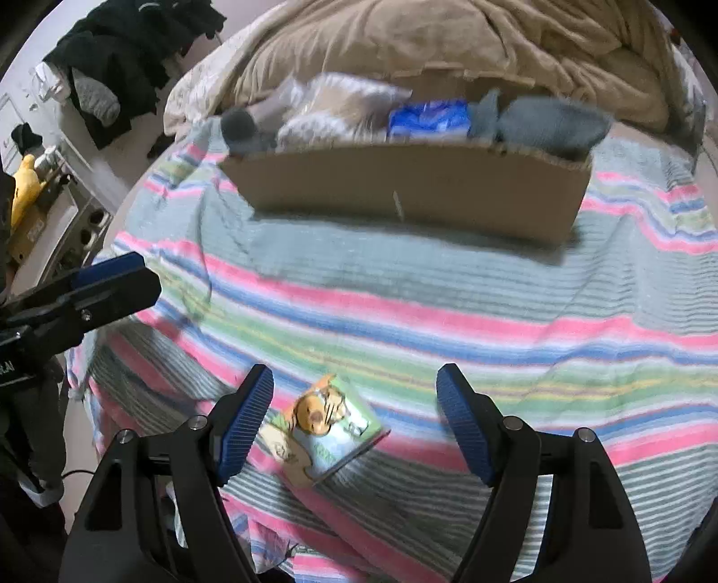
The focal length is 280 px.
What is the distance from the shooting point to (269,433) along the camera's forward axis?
0.14m

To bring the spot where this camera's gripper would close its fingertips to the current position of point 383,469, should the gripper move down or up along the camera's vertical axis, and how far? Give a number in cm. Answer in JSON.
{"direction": "down", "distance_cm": 5.8}

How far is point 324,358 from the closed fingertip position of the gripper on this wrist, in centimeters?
5.6

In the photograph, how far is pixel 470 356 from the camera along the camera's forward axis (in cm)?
14.7

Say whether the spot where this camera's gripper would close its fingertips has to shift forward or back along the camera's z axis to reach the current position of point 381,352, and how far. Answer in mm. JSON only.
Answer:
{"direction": "forward", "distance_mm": 39}

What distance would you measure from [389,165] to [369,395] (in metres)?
0.13

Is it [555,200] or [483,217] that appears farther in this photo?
[483,217]

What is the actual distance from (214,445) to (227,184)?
0.906 ft

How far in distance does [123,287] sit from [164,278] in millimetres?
147

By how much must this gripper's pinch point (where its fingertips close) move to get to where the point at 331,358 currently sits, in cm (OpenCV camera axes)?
(-1.7, 0.6, 5.0)

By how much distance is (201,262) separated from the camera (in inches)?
8.89

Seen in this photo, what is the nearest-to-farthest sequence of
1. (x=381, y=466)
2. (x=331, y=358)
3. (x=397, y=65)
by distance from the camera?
(x=381, y=466), (x=331, y=358), (x=397, y=65)

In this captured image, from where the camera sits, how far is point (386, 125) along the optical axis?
0.552ft

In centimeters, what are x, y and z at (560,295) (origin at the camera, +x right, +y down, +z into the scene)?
(12.3, 0.1, 13.1)

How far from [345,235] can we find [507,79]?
0.600 ft

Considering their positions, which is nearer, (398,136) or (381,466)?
(381,466)

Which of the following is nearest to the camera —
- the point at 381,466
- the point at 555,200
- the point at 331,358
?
the point at 555,200

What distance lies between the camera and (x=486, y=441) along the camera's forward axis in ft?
0.21

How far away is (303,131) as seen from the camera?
0.16 meters

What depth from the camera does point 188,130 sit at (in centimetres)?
52.7

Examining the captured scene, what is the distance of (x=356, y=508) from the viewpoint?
0.396 ft

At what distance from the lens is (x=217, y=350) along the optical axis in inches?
7.59

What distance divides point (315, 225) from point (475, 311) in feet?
0.41

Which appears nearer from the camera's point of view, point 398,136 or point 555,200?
point 555,200

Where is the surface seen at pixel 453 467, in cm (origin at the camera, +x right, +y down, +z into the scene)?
(4.9, 8.6, 11.1)

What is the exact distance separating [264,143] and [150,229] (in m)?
0.25

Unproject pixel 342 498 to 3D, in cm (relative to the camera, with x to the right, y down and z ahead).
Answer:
(-0.7, 11.7, 12.6)
